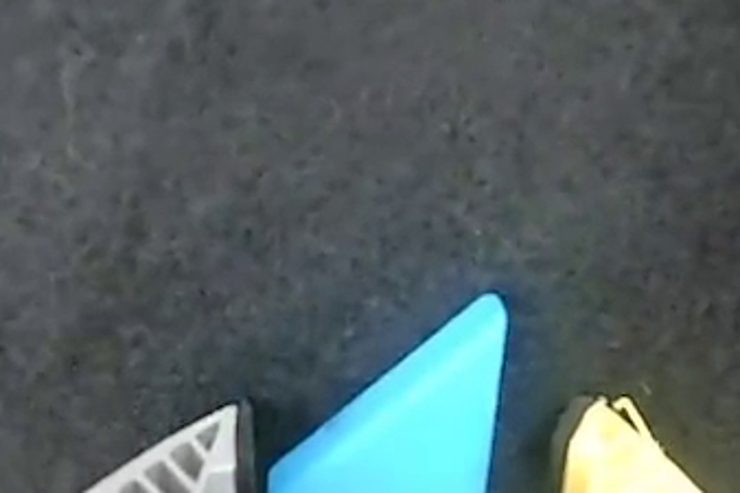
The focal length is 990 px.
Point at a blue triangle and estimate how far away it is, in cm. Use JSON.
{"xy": [399, 480], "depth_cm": 11.7}
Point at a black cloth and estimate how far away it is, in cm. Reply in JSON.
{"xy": [279, 40], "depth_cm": 10.3}
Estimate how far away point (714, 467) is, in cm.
12.1
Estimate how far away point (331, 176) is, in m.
0.108
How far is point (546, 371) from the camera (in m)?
0.117
